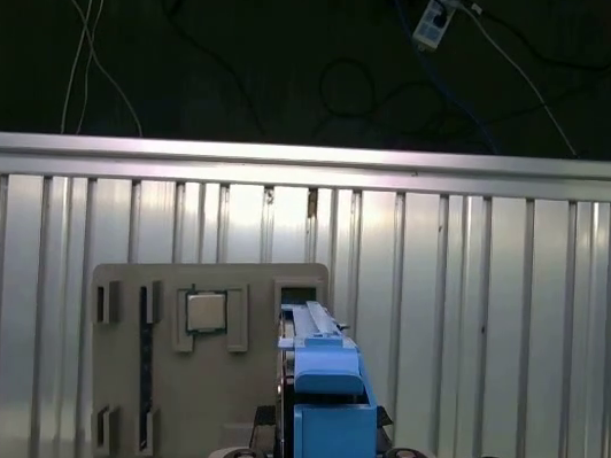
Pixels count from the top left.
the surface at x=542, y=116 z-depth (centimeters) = 132.0
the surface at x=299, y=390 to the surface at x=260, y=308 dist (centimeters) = 28.2
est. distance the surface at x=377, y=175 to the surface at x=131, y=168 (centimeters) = 22.3
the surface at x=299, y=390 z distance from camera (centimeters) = 11.9
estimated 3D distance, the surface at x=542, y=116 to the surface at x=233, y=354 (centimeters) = 125.6
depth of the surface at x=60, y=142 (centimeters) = 40.5
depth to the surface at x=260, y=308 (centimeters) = 39.6
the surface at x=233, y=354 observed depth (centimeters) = 39.2
